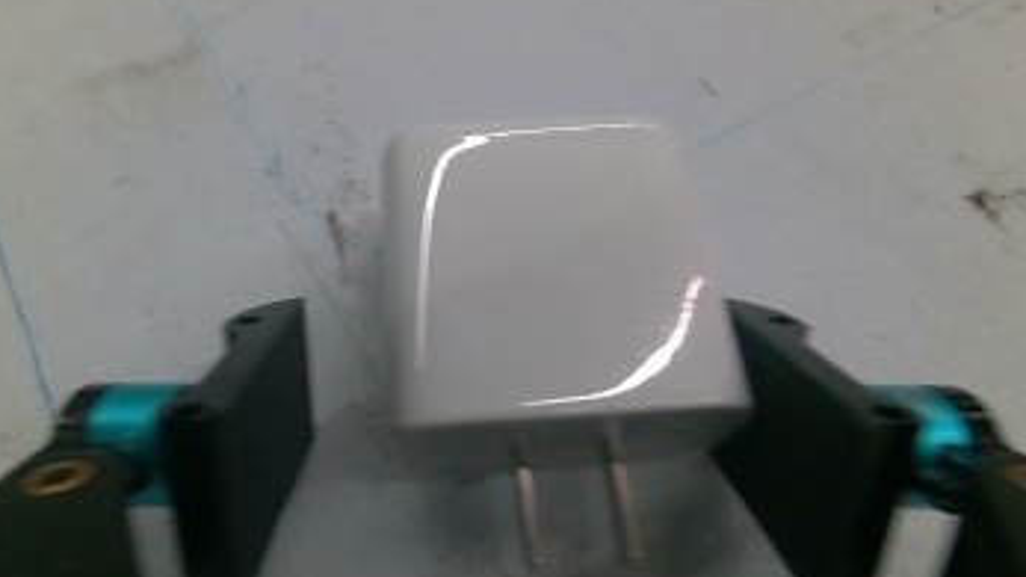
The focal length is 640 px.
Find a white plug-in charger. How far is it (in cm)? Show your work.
Pixel: (569, 359)
Edges: (393, 333), (726, 315)
Size in pixels = √((726 - 393)² + (333 - 315)²) = 333 px
True size ≈ 4.2 cm
Depth = focal length × true size / size in pixels = 640 × 4.2 / 333 = 8.1 cm
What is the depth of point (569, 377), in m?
0.08
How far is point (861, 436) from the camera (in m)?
0.06
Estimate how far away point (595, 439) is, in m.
0.09
